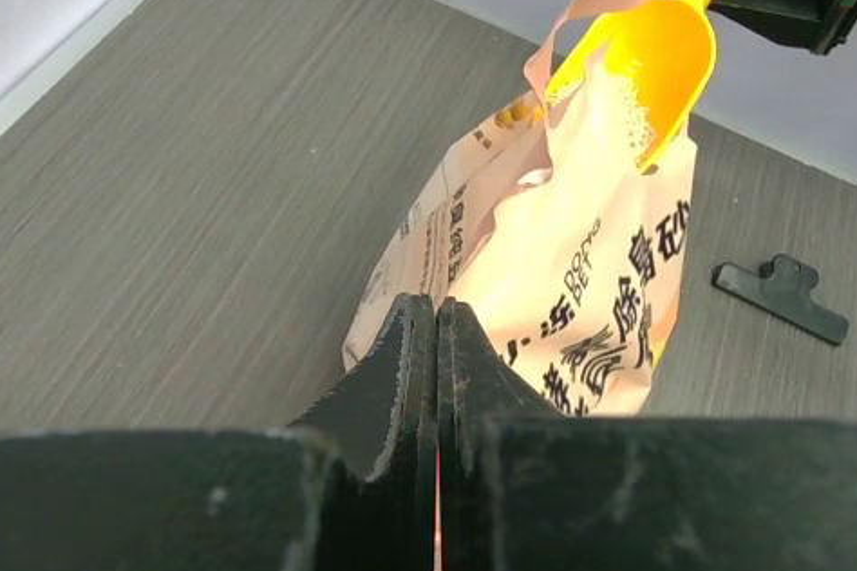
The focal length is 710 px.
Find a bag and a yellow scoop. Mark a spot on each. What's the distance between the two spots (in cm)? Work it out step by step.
Bag: pixel (539, 226), depth ≈ 20.7 cm
Yellow scoop: pixel (662, 46), depth ≈ 31.2 cm
Difference across the image ≈ 10.4 cm
Depth difference = 31.2 - 20.7 = 10.5 cm
Distance = √(difference across the image² + depth difference²) = √(10.4² + 10.5²) = 14.8 cm
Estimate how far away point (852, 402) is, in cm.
49.4
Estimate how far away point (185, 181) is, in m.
0.50
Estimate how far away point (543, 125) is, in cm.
22.1
